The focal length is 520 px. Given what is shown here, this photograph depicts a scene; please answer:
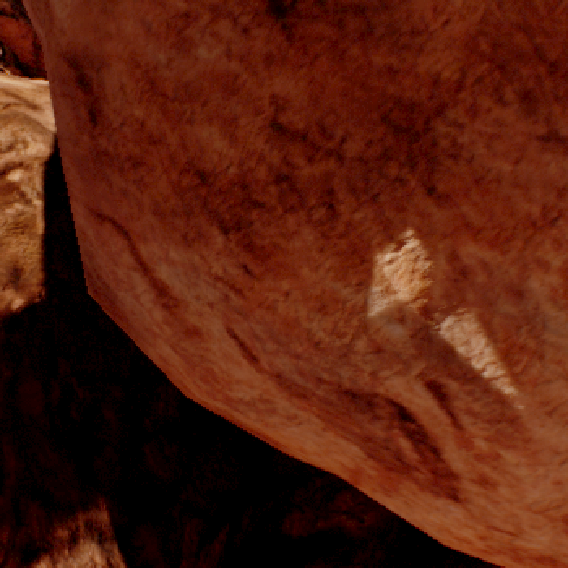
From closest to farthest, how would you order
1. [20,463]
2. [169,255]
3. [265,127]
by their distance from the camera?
[265,127] < [169,255] < [20,463]

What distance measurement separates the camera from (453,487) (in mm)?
3817

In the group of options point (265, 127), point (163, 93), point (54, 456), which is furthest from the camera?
point (54, 456)

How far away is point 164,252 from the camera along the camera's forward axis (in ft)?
12.8

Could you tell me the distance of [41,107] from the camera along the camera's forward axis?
7559 millimetres

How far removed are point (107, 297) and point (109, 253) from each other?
0.60 meters

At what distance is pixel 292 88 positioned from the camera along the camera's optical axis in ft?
10.1

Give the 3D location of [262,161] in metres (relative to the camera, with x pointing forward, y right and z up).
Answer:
(3.27, -0.16, 0.79)

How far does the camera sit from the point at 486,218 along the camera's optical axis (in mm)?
3031

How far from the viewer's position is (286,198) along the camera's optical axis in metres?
3.26

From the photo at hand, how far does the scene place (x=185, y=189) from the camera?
11.8 feet

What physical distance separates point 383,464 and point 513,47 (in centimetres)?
285

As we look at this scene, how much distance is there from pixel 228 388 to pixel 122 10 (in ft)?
9.55

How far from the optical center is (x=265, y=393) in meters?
3.99

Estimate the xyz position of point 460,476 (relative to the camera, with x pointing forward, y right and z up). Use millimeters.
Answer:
(3732, 1150, -1277)

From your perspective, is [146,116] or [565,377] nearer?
[565,377]

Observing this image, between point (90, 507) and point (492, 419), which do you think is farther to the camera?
point (90, 507)

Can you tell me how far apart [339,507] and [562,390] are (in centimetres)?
745

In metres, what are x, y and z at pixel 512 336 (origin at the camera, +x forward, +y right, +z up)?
(3.16, 1.27, -0.29)

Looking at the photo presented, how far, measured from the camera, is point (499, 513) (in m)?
3.83

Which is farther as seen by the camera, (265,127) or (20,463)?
(20,463)

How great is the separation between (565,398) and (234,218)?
2.25 meters

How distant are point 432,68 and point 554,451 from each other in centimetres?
240
